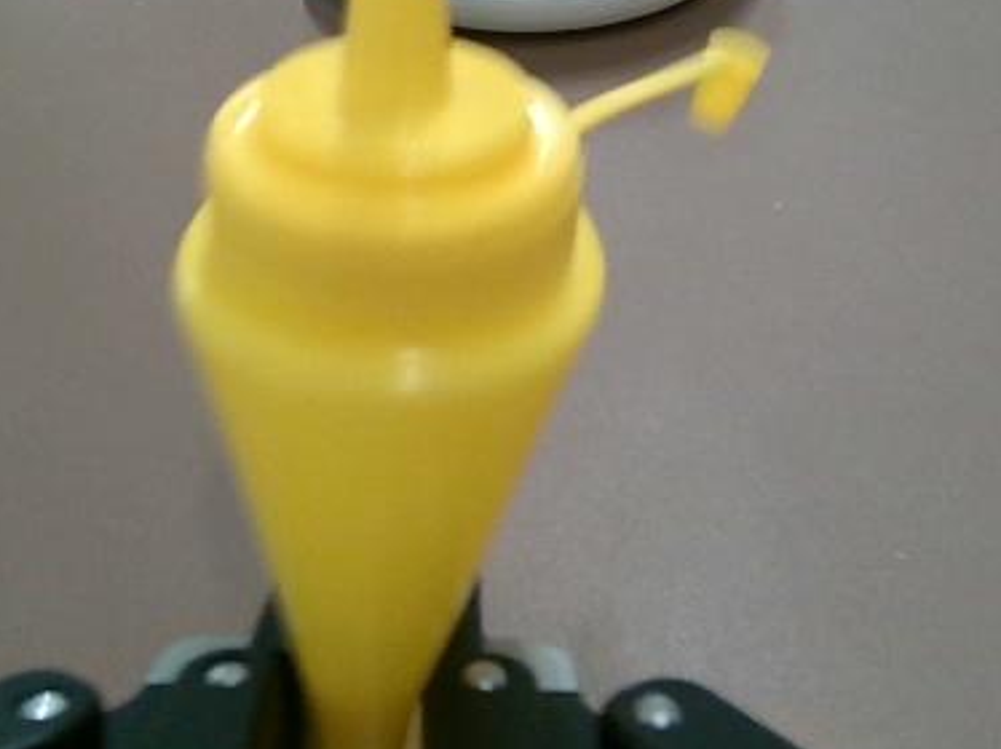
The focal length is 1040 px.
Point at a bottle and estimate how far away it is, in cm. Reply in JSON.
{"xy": [392, 260], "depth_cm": 9.3}
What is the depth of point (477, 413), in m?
0.101
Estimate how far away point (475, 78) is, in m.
0.100
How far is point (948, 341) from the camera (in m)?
0.274
